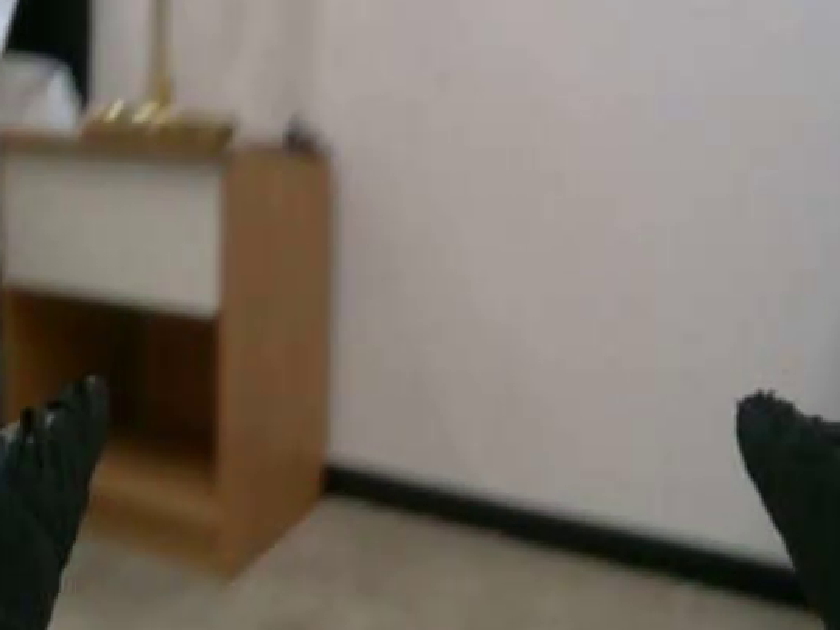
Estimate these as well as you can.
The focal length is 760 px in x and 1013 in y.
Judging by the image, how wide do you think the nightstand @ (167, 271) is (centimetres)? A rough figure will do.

50 centimetres

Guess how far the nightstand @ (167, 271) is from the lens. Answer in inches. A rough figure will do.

40 inches

